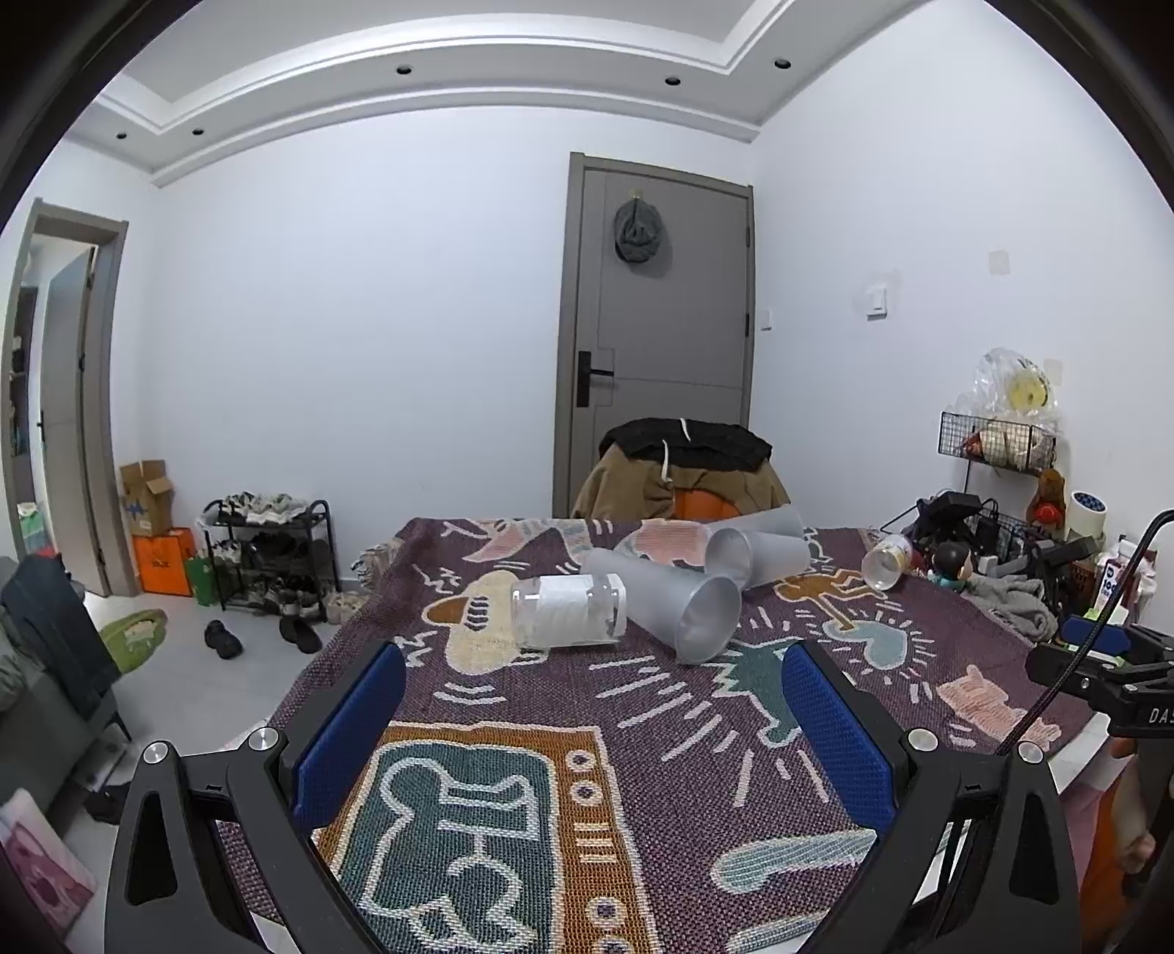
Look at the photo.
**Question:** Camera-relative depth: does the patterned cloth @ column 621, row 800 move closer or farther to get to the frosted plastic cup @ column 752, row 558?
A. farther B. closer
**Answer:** A

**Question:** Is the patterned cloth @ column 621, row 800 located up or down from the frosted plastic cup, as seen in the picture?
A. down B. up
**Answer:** A

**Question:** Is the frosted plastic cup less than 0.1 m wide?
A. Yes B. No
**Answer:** A

